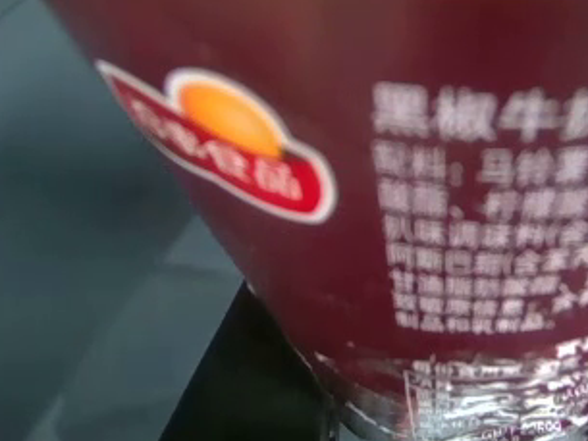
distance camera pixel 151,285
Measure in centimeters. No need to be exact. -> Somewhere near 27 cm.
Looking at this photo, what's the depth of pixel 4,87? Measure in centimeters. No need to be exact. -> Looks like 33 cm.
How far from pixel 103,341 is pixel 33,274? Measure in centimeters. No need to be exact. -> About 4 cm.
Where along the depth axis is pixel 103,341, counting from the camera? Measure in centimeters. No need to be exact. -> Around 26 cm.
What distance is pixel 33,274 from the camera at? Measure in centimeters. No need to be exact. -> It's roughly 28 cm from the lens.
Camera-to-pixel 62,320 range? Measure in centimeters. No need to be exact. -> Pixel 62,320 sits about 27 cm away.
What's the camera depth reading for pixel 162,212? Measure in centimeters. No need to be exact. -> Maybe 29 cm.
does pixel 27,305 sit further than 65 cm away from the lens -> no
